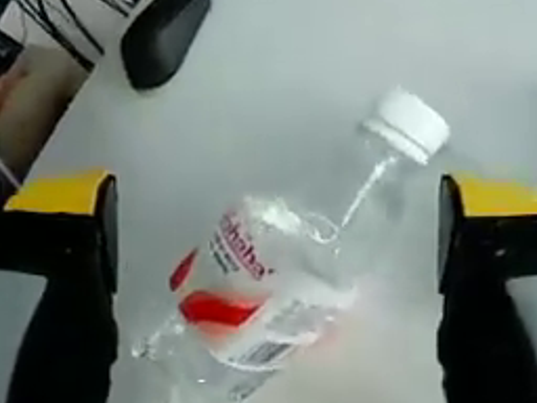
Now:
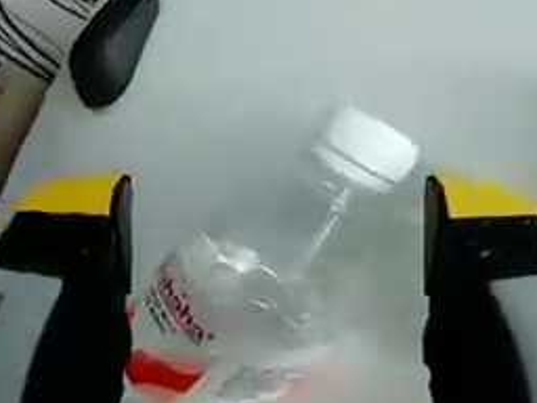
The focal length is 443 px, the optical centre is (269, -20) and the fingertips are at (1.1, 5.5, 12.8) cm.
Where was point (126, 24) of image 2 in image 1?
[180, 16]
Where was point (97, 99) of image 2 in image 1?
[146, 83]
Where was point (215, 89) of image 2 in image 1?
[264, 78]
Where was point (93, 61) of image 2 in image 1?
[145, 49]
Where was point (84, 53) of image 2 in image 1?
[137, 41]
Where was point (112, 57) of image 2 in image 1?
[163, 46]
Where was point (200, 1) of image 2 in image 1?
out of view
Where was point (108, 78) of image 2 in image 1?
[158, 65]
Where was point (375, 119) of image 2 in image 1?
[418, 100]
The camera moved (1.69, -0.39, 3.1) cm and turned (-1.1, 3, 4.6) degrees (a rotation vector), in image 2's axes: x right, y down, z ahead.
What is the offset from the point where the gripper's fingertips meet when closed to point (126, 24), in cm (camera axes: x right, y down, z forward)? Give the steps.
Same point in image 1: (180, 16)
Lens distortion: too large to triangulate
Depth: about 29.3 cm
Right of the camera: about -9.8 cm
Down from the camera: about 3.0 cm
From the fingertips = (right, down, depth) - fingertips = (-9.8, 3.0, 29.3) - (1.1, 5.5, 12.8) = (-10.9, -2.5, 16.5) cm
Would the fingertips close on that exact spot? no
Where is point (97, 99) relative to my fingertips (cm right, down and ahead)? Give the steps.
Same point in image 1: (146, 83)
Lens distortion: too large to triangulate
Depth: about 28.5 cm
Right of the camera: about -12.1 cm
Down from the camera: about 8.4 cm
From the fingertips = (right, down, depth) - fingertips = (-12.1, 8.4, 28.5) - (1.1, 5.5, 12.8) = (-13.2, 2.9, 15.7) cm
Would the fingertips close on that exact spot? no
